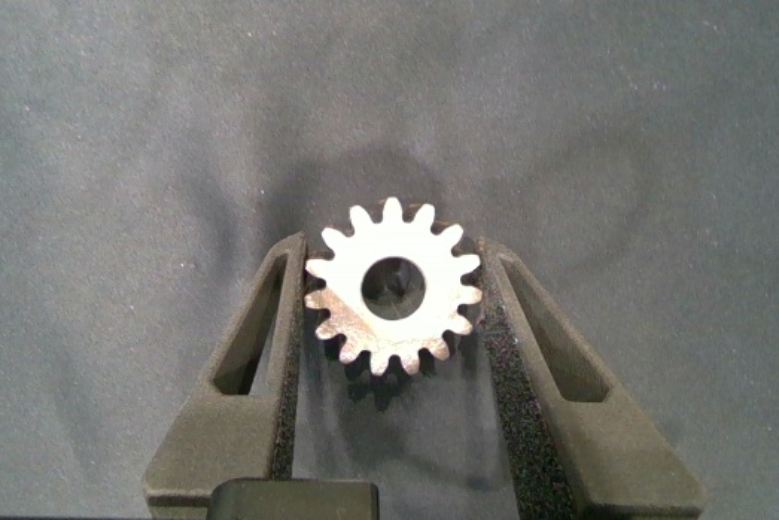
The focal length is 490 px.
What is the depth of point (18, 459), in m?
0.15
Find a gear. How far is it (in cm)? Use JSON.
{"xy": [393, 239], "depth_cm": 11.7}
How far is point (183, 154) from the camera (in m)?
0.14
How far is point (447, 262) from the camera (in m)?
0.12
